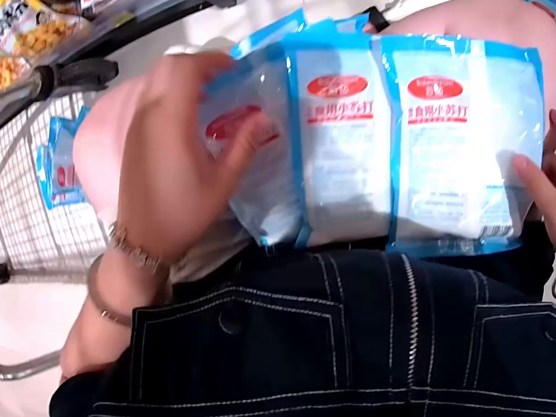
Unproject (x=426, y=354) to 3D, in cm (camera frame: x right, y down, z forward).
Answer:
(7.0, 6.9, 14.2)

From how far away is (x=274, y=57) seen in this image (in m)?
0.231

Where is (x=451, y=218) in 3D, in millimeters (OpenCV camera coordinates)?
(141, 7, 255)

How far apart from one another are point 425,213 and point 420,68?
11.5 centimetres

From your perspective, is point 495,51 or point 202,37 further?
point 202,37

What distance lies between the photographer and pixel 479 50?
0.206 m

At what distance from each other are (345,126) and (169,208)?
148mm

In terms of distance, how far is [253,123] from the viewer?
20.4cm

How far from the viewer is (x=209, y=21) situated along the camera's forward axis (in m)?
0.501

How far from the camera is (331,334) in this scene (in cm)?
15.8

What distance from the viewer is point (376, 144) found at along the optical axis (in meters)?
0.259

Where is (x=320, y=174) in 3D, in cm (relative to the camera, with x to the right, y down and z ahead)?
(3.3, -2.7, 26.6)

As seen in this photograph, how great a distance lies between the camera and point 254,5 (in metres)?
0.484

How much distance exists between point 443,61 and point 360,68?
64 millimetres

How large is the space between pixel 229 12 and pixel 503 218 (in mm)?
492

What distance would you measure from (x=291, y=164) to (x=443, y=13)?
205 millimetres

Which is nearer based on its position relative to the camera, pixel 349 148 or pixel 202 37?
pixel 349 148

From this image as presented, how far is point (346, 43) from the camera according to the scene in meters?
0.232

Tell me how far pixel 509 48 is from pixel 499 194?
0.122 metres

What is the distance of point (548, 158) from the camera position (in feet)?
0.729
